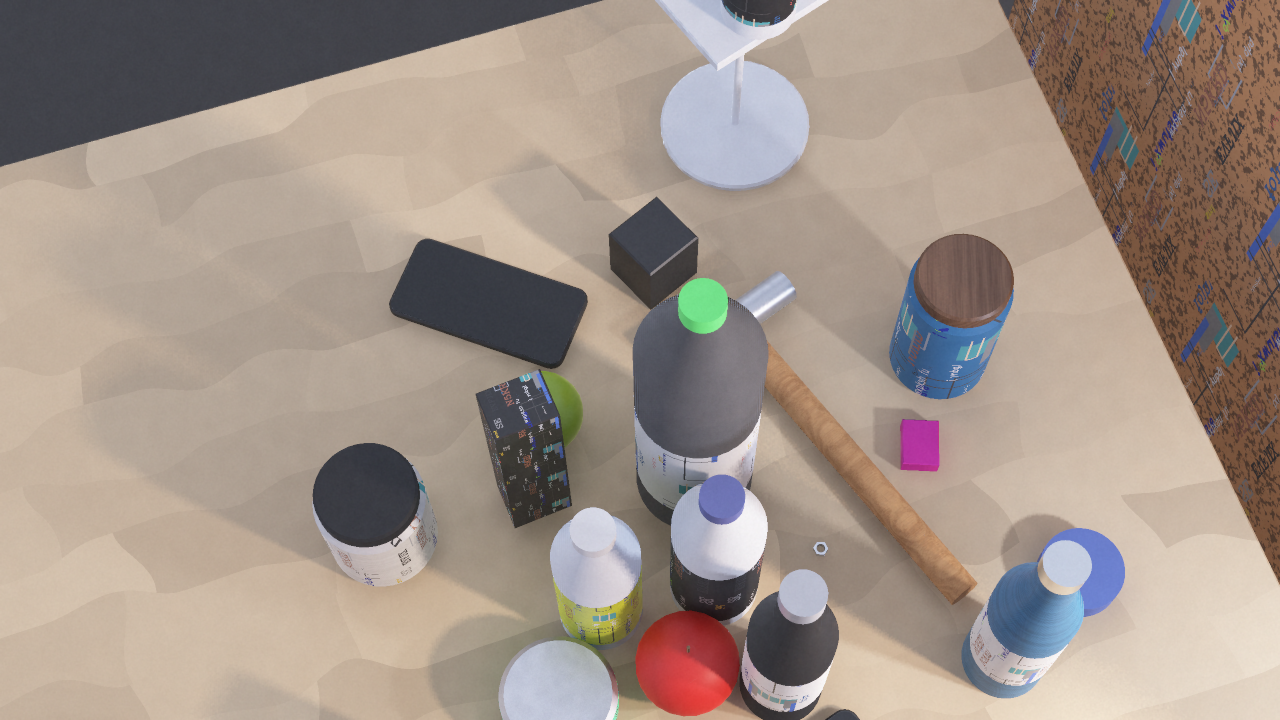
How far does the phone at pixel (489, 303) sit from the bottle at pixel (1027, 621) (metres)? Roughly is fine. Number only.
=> 0.5
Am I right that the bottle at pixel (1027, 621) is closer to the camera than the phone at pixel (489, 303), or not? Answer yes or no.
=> yes
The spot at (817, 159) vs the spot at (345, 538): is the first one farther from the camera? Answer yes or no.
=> yes
